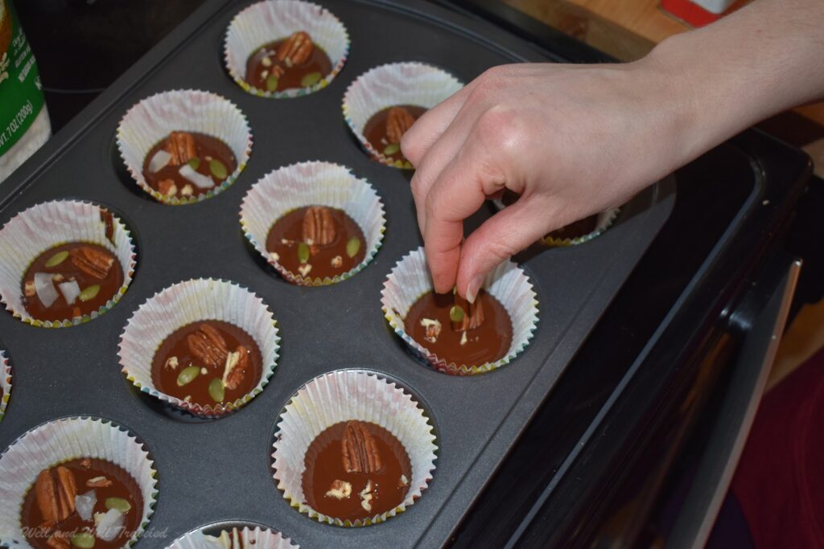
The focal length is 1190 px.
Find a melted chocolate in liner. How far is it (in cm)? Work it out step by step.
Pixel: (211, 374)
Edge pixels: (151, 369), (262, 358)
Span in the image = √((262 - 151)² + (369 - 358)²) = 112 px
Physical span ≈ 5.2 cm
Depth = focal length · physical span / span in the image = 1190 · 5.2 / 112 = 55.2 cm
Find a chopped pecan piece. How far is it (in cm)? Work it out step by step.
Pixel: (56, 493)
Edge pixels: (55, 522), (59, 466)
Span in the image = √((59 - 55)² + (522 - 466)²) = 56 px
Physical span ≈ 2.4 cm
Depth = focal length · physical span / span in the image = 1190 · 2.4 / 56 = 51.0 cm
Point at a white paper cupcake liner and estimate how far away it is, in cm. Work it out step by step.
Pixel: (346, 407)
Edge pixels: (275, 439), (430, 424)
Span in the image = √((430 - 275)² + (439 - 424)²) = 156 px
Physical span ≈ 6.9 cm
Depth = focal length · physical span / span in the image = 1190 · 6.9 / 156 = 52.6 cm
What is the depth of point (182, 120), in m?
0.613
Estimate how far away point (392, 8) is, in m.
0.630
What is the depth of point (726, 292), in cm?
53.5
